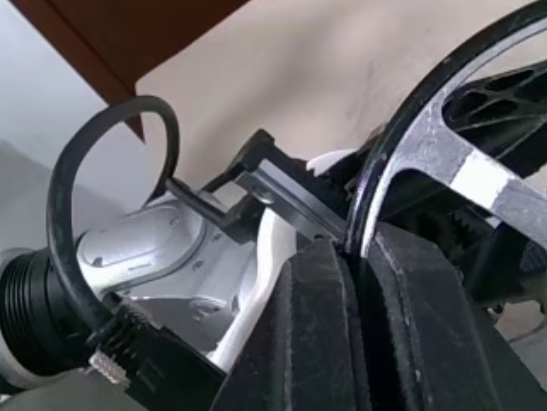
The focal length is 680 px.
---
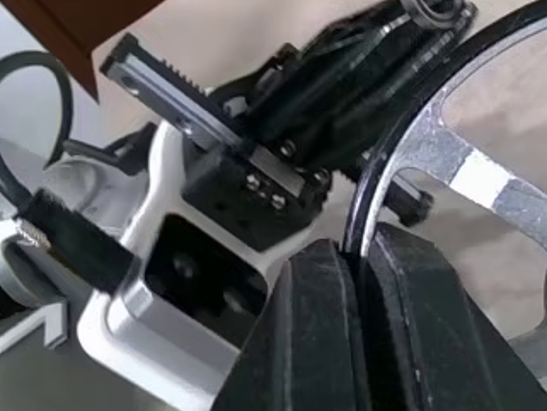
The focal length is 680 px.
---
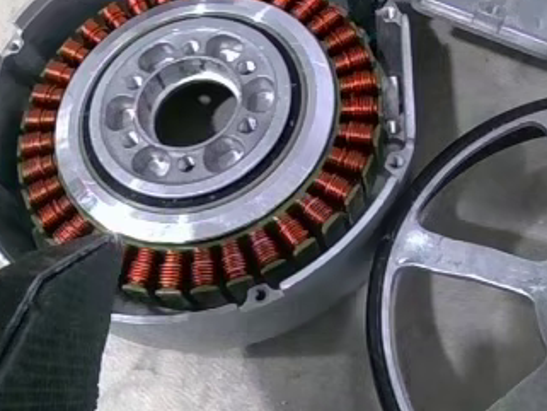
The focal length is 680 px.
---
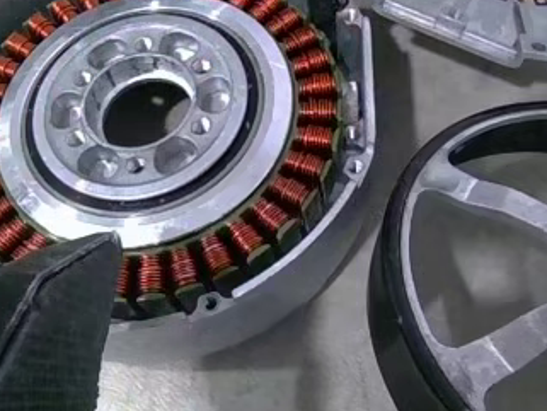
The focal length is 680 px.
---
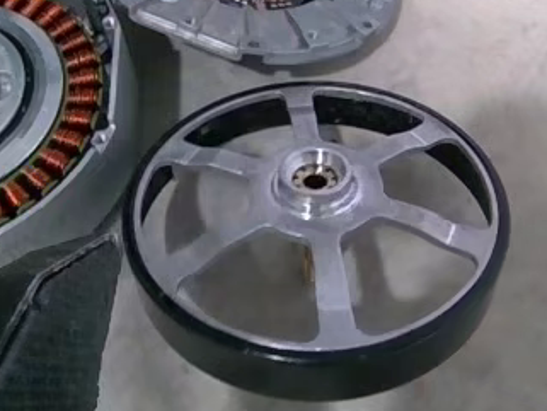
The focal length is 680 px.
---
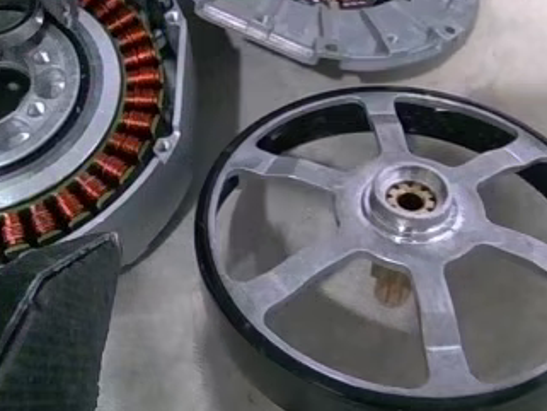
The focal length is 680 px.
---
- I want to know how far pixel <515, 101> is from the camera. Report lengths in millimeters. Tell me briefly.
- About 172 millimetres from the camera.
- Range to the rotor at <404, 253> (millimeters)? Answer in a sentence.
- The rotor at <404, 253> sits about 123 millimetres away.
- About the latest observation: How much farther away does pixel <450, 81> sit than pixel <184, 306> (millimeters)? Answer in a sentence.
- My estimate is 28 millimetres.
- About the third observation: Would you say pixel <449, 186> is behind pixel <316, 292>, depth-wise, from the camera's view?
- yes
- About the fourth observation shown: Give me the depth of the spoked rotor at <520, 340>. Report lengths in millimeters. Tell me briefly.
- Roughly 102 millimetres from the viewpoint.
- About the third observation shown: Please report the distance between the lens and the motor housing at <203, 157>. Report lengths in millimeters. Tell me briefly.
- Approximately 124 millimetres.
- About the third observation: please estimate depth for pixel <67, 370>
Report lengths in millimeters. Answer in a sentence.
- It's about 79 millimetres away.
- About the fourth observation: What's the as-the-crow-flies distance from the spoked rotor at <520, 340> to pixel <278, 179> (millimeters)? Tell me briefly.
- Straight line: 47 millimetres.
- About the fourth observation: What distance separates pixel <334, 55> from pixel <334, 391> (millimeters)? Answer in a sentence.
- The distance is about 66 millimetres.
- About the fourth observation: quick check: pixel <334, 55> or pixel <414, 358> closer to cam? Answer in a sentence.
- Pixel <414, 358> is the nearer one.
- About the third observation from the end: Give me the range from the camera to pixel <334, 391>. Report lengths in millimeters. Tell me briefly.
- Depth: 121 millimetres.
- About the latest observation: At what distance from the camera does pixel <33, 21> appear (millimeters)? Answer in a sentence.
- It's about 145 millimetres away.
